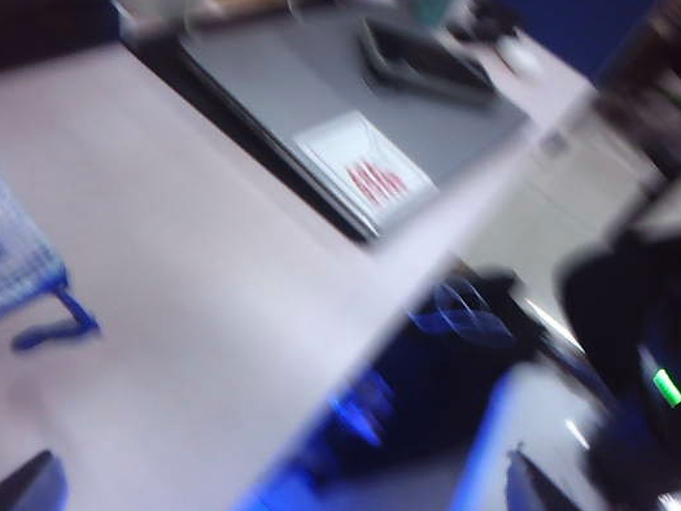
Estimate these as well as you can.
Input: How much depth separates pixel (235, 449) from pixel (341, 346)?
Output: approximately 0.068 m
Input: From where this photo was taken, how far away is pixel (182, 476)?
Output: approximately 0.293 m
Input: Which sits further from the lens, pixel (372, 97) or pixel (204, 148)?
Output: pixel (372, 97)
